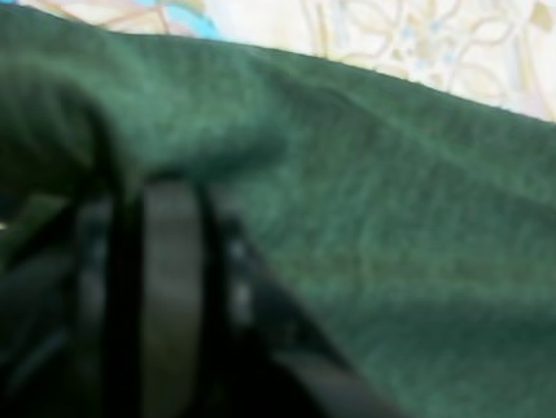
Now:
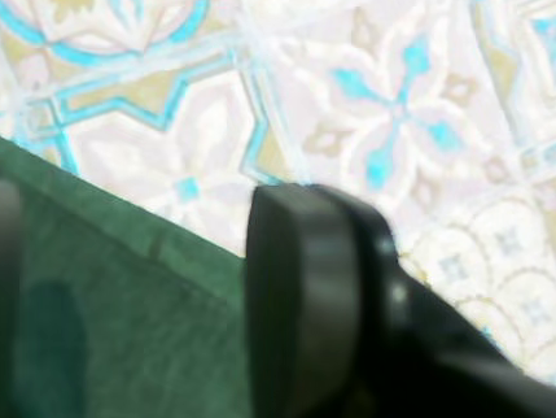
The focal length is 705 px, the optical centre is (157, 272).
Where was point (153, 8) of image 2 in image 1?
hidden
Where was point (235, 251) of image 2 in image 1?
out of view
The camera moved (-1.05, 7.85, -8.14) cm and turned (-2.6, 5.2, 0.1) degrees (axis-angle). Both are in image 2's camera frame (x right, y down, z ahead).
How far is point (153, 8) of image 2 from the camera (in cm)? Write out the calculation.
Match in image 1: hidden, so can't triangulate
Depth by eye ~ 23.4 cm
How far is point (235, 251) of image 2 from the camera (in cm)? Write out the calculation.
Match in image 1: out of view, so can't triangulate
Depth by eye ~ 23.2 cm
